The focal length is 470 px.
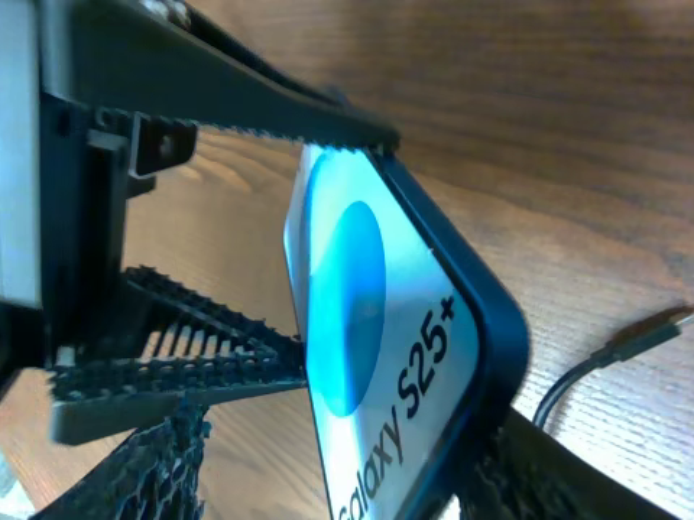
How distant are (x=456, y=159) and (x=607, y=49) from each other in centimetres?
7.5

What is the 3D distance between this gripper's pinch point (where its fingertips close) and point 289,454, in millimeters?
223

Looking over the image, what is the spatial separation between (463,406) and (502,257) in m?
0.169

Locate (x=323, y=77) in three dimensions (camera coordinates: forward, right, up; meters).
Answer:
(0.293, -0.015, 0.115)

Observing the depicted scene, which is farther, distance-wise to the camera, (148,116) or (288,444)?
(288,444)

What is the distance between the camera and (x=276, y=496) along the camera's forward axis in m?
0.303

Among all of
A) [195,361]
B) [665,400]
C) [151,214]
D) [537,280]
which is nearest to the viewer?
[195,361]

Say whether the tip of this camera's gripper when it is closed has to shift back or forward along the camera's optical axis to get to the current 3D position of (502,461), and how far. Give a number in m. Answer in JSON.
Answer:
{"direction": "back", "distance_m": 0.027}

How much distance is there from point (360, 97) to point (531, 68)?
9.5 cm

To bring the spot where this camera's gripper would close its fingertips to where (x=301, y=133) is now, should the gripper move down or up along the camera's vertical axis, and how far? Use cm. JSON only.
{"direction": "up", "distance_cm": 6.2}

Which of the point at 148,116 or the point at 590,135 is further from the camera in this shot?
the point at 590,135

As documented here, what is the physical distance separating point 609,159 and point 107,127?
18.8cm

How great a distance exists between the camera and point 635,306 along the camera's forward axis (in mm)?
192

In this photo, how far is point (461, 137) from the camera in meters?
0.237

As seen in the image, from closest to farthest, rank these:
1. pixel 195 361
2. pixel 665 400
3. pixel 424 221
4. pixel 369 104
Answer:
pixel 424 221, pixel 195 361, pixel 665 400, pixel 369 104

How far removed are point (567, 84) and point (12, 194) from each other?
0.212 metres

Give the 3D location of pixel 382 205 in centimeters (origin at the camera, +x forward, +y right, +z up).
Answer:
(9.9, 0.7, 1.1)

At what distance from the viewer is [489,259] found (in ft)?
0.744

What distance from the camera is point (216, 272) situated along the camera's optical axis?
34.9 cm

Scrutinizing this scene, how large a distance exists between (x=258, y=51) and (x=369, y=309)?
29.0 centimetres

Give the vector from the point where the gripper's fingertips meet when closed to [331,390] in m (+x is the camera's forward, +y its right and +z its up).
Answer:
(0.022, 0.004, 0.002)

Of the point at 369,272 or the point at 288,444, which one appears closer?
the point at 369,272

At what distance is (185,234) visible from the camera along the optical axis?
0.375 metres

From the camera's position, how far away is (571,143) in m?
0.208

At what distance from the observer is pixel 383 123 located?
113mm

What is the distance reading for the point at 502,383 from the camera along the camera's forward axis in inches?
2.47

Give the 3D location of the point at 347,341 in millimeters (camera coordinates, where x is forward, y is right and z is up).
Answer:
(110, 0, -19)
